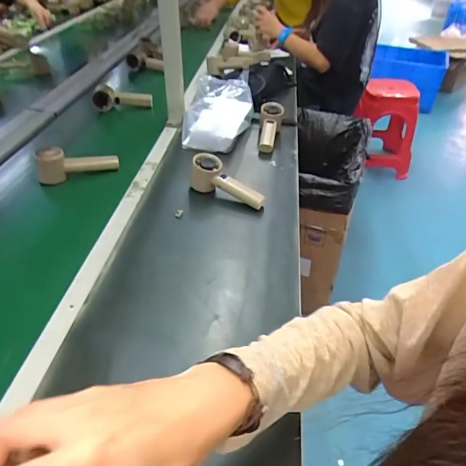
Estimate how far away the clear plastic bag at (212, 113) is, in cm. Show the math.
Endpoints: (212, 76), (212, 153)
True size: about 19.7 cm
Size in the image = 153 - 76 = 77 px
Focal length: about 390 px
Depth = focal length * true size / size in the image = 390 * 19.7 / 77 = 99.8 cm
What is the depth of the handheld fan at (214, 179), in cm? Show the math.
Endpoints: (191, 174), (264, 197)
True size: about 15.2 cm
Size in the image = sqrt((264 - 191)^2 + (197 - 174)^2) = 77 px
Depth = focal length * true size / size in the image = 390 * 15.2 / 77 = 77.0 cm
